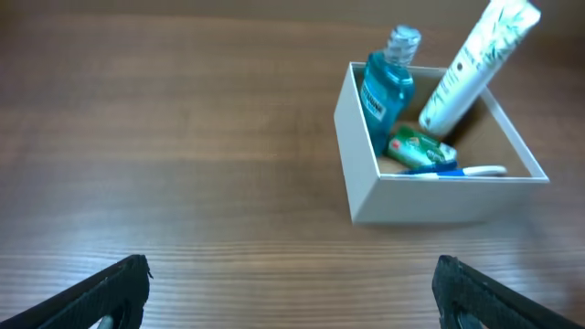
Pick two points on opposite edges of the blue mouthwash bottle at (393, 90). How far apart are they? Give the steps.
Real size ≈ 6.4 cm
Opposite edges: (362, 84), (412, 95)
Size in pixels = √((412 - 362)² + (95 - 84)²) = 51 px
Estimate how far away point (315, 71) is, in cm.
54.1
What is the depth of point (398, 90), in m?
0.331
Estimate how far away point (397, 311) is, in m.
0.310
